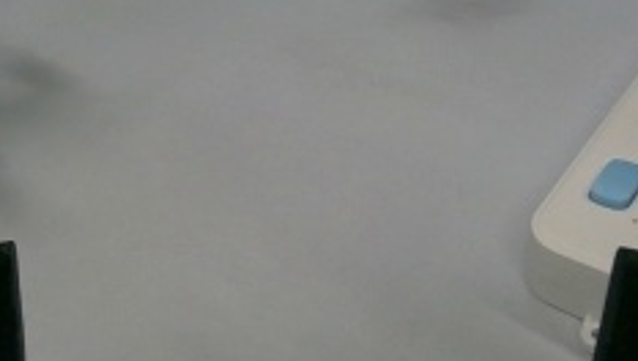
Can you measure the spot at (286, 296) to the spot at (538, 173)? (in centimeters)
10.5 cm

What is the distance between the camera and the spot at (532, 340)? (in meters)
0.187 m

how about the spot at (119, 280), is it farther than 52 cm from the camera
nope

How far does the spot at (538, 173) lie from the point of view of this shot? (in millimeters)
235 mm

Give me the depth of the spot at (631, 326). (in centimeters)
8.8 cm

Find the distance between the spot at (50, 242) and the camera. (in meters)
0.264 m

